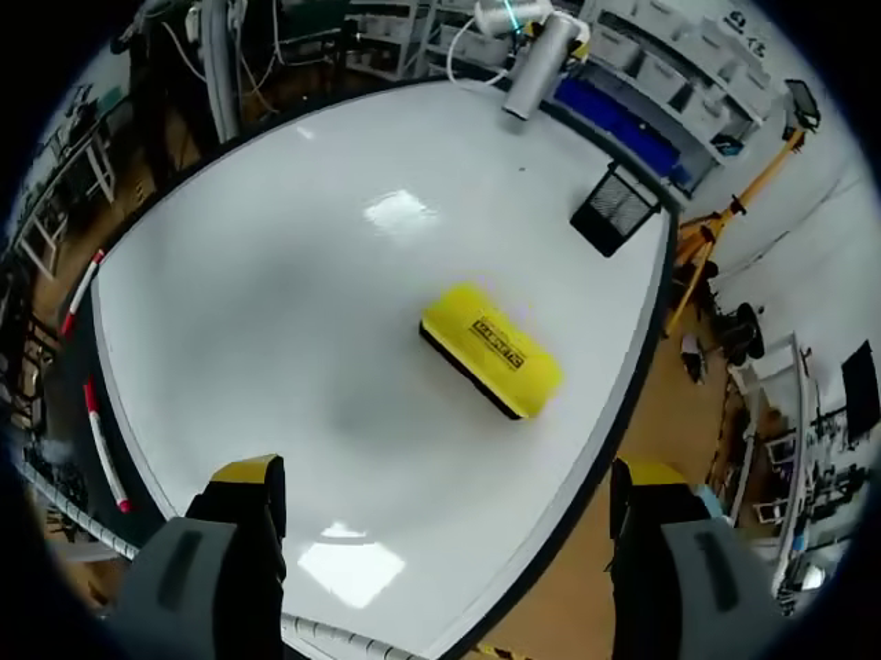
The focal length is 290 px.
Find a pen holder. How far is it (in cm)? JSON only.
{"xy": [616, 209], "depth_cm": 27.7}
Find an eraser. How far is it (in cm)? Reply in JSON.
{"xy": [490, 349], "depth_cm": 20.4}
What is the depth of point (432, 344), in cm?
22.3
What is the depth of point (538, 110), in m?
0.50
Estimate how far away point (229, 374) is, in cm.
17.7
